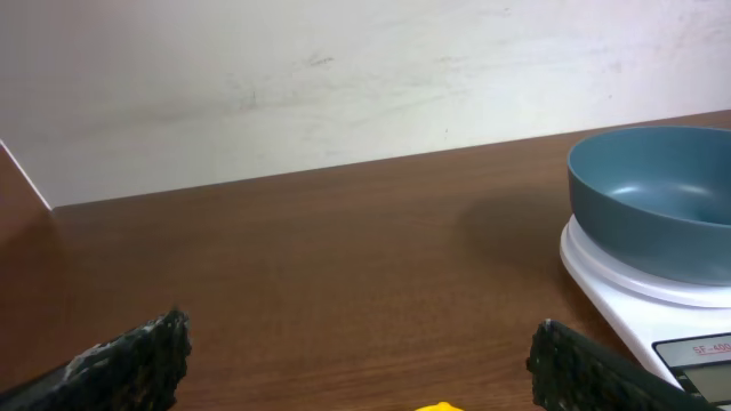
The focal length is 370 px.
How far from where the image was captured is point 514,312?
0.308 meters

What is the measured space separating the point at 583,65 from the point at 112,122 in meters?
0.730

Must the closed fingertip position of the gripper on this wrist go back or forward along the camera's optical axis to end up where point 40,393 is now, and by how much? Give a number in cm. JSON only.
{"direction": "back", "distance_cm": 3.8}

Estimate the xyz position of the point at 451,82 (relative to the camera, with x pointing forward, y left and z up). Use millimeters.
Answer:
(565, -130, 188)

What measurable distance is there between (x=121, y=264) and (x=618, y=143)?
56.6cm

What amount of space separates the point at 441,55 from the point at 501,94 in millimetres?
117

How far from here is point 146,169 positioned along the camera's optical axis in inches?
24.07

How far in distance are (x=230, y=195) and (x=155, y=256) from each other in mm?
153

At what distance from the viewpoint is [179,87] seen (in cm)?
54.9

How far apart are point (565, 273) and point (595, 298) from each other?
0.166 ft

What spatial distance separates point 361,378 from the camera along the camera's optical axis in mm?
275

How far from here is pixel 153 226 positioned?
528 mm

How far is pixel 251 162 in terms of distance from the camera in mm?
614

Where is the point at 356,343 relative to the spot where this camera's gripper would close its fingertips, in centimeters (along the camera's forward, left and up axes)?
(20.9, 0.7, -7.9)

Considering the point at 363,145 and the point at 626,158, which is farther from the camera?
the point at 363,145

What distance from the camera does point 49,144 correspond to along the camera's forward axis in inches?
22.95

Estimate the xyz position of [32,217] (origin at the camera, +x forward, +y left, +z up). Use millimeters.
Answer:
(607, 552, -19)

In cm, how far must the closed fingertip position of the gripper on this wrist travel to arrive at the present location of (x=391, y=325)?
23.1

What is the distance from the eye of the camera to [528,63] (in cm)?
55.6

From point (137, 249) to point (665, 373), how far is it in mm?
546

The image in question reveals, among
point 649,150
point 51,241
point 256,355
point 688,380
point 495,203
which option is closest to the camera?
point 688,380

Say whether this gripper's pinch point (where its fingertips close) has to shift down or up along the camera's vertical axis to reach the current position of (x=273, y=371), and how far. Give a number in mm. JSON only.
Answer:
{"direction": "down", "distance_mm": 97}

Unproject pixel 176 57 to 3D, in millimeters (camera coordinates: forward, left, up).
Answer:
(529, 273, 213)

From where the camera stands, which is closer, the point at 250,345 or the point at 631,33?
the point at 250,345

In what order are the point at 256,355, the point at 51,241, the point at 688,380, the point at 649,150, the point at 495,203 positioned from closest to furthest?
the point at 688,380 → the point at 256,355 → the point at 649,150 → the point at 495,203 → the point at 51,241

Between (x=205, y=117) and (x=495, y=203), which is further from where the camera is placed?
(x=205, y=117)

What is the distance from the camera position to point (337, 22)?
516 millimetres
